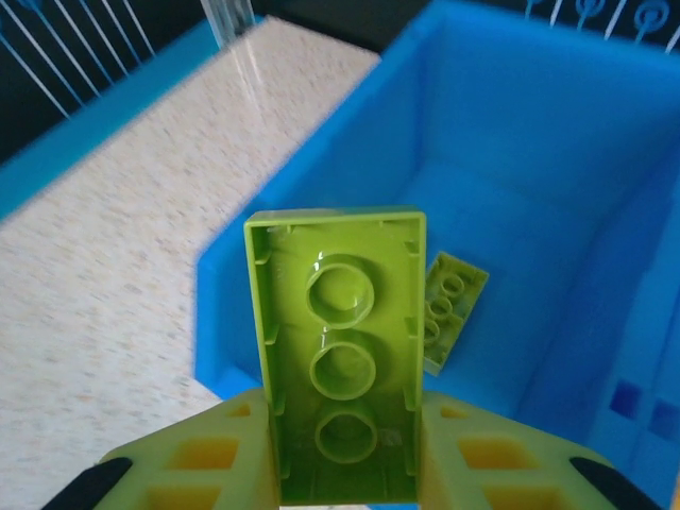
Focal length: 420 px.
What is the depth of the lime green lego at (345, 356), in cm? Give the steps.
Real size ≈ 3.2 cm
Endpoints: (260, 356), (422, 356)
Size in the image = 422 − 260 = 162 px
Distance from the camera = focal length × real size / size in the image = 420 × 3.2 / 162 = 8.3 cm
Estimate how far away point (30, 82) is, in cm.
36.7
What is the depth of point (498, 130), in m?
0.263
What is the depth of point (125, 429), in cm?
23.9
